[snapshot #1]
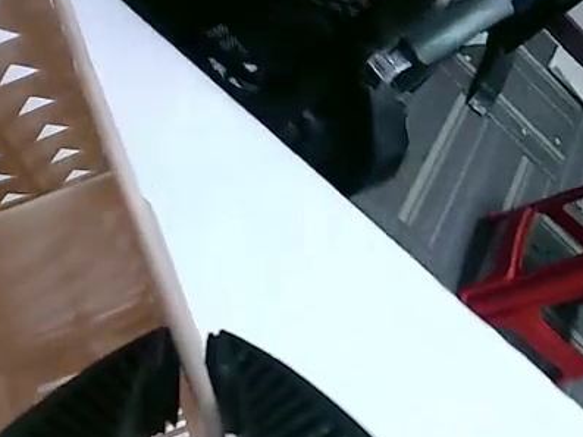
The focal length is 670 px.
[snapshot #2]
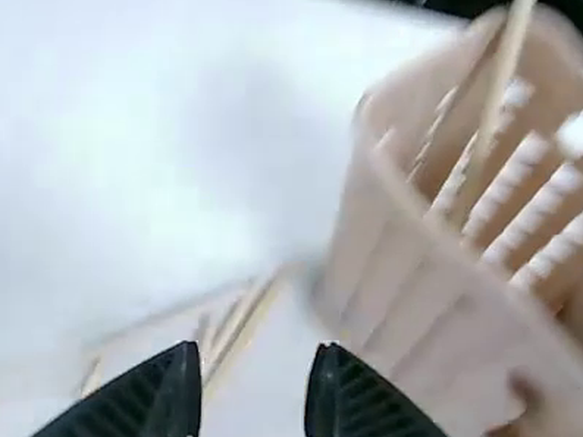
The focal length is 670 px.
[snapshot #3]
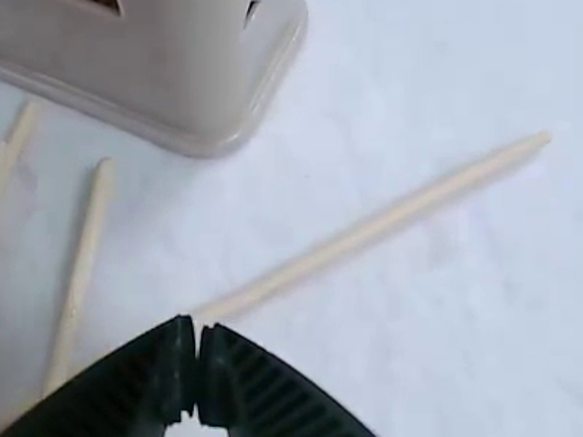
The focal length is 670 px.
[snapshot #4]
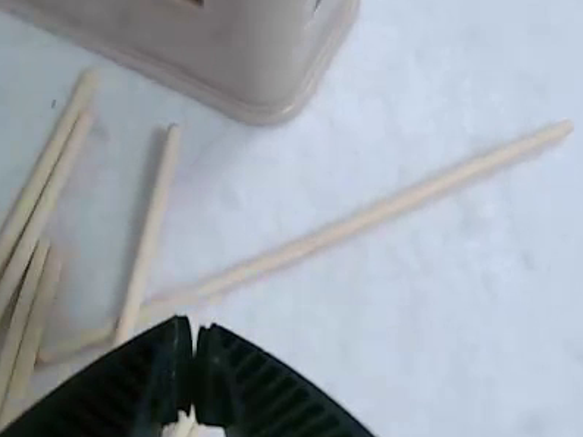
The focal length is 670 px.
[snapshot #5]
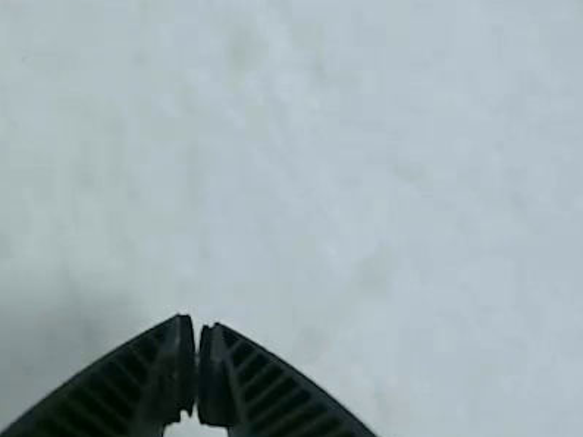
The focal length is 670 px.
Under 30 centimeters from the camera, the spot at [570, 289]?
Yes

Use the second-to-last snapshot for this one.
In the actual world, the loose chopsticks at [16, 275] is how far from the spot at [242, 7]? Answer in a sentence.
The estimated distance from the spot at [242, 7] to the loose chopsticks at [16, 275] is 11.7 centimeters.

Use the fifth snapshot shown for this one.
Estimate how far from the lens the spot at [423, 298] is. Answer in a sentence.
The distance between the lens and the spot at [423, 298] is 16.9 centimeters.

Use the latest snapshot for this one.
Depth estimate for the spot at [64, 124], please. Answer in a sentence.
The camera is separated from the spot at [64, 124] by 16.9 centimeters.

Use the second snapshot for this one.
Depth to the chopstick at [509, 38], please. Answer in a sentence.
The chopstick at [509, 38] is at a depth of 22.3 centimeters.

